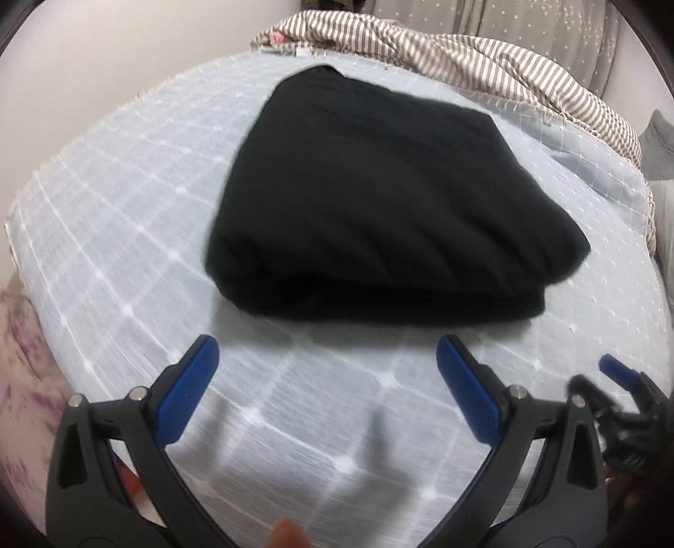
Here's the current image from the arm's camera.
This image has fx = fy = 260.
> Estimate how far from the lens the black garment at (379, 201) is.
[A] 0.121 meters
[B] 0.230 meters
[A]
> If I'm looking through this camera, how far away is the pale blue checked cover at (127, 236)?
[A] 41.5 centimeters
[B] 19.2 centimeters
[B]
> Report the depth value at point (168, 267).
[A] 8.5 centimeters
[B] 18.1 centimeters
[B]
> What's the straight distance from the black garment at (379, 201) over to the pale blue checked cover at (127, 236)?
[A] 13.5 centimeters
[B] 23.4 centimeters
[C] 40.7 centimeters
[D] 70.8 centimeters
[B]
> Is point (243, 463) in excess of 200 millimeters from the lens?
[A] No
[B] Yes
[A]
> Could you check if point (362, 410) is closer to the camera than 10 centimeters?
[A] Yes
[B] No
[B]
